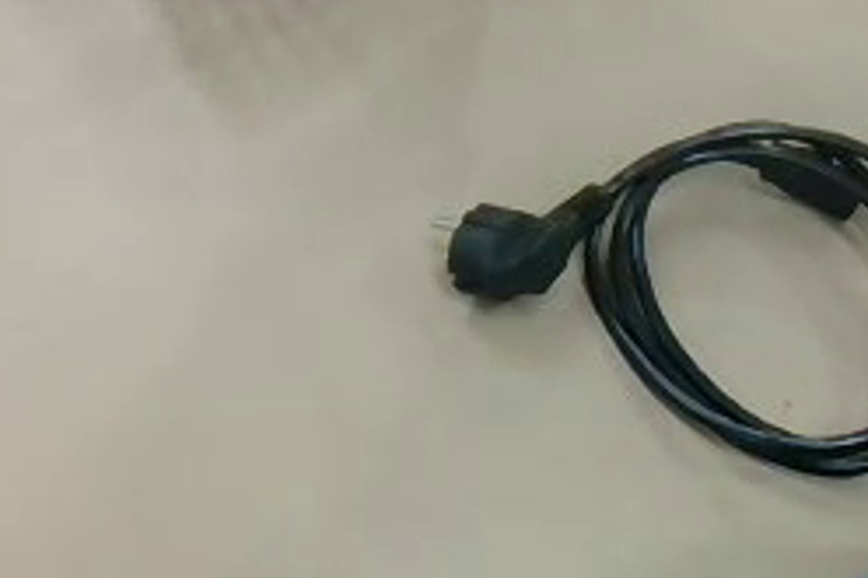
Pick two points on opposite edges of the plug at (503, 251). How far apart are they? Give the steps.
Actual size ≈ 5.3 cm
Edges: (448, 261), (582, 239)
Apparent size = √((582 - 448)² + (261 - 239)²) = 136 px
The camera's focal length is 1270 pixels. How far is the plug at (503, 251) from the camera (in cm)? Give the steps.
Distance = focal length × actual size / apparent size = 1270 × 5.3 / 136 = 49.5 cm
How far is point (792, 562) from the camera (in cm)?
45.5
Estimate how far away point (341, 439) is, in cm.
47.3
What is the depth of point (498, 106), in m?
0.553
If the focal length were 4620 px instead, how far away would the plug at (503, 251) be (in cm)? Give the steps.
Distance = focal length × actual size / apparent size = 4620 × 5.3 / 136 = 180.0 cm
